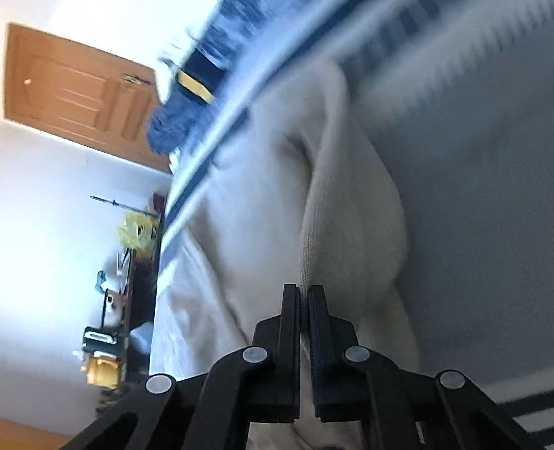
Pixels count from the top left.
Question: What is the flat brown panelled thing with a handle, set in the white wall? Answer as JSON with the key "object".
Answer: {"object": "door"}

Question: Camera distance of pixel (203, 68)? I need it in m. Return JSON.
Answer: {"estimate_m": 0.876}

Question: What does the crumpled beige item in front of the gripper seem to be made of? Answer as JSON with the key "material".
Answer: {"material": "fabric"}

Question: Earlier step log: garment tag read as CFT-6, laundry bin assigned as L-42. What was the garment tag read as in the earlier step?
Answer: CFT-6

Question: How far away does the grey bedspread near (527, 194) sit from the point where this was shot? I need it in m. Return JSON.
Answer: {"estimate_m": 0.152}

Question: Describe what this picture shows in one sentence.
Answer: A black gripper is held over a crumpled beige cloth lying on a grey bed with striped edges, with a white wall and a room beyond in the background, all seen at a tilt.

